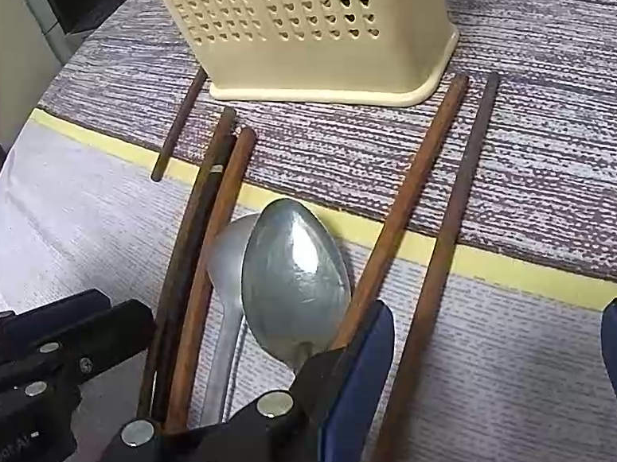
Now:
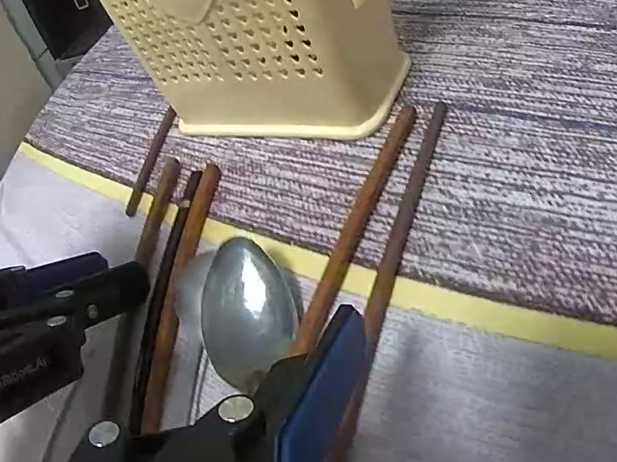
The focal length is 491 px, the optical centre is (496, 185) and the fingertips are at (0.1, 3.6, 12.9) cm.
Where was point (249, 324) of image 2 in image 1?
[297, 291]
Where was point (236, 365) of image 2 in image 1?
[282, 334]
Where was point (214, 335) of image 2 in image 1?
[258, 301]
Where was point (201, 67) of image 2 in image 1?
[242, 27]
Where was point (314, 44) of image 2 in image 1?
[372, 4]
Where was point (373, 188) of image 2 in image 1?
[428, 155]
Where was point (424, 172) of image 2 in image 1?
[481, 141]
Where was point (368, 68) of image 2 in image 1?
[423, 34]
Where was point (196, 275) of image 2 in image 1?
[233, 242]
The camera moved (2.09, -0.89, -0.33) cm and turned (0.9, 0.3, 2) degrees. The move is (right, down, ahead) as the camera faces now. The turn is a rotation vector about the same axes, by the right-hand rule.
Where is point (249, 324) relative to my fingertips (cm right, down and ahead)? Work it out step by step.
Same point in image 1: (297, 291)
Lens distortion: too large to triangulate
Depth by eye ≈ 14.6 cm
Right of the camera ≈ -8.4 cm
Down from the camera ≈ 4.7 cm
From the fingertips = (right, down, depth) − fingertips = (-8.4, 4.7, 14.6) − (0.1, 3.6, 12.9) = (-8.5, 1.1, 1.7) cm
Between the fingers? no
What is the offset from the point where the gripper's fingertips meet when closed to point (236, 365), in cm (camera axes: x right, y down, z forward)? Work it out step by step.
Same point in image 1: (282, 334)
Lens distortion: too large to triangulate
Depth by eye ≈ 14.1 cm
Right of the camera ≈ -8.8 cm
Down from the camera ≈ 6.1 cm
From the fingertips = (right, down, depth) − fingertips = (-8.8, 6.1, 14.1) − (0.1, 3.6, 12.9) = (-8.9, 2.5, 1.2) cm
Between the fingers? no
